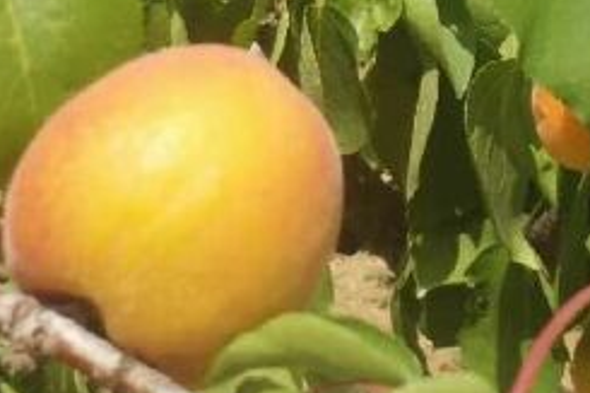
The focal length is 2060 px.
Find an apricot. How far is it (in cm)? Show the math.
Pixel: (179, 201)
Edge pixels: (10, 266), (333, 143)
Size in the image = √((333 - 10)² + (266 - 143)²) = 346 px
True size ≈ 5.2 cm
Distance from the camera = focal length × true size / size in the image = 2060 × 5.2 / 346 = 31.0 cm
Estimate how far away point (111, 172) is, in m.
0.305
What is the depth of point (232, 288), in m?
0.304
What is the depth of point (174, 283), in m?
0.303
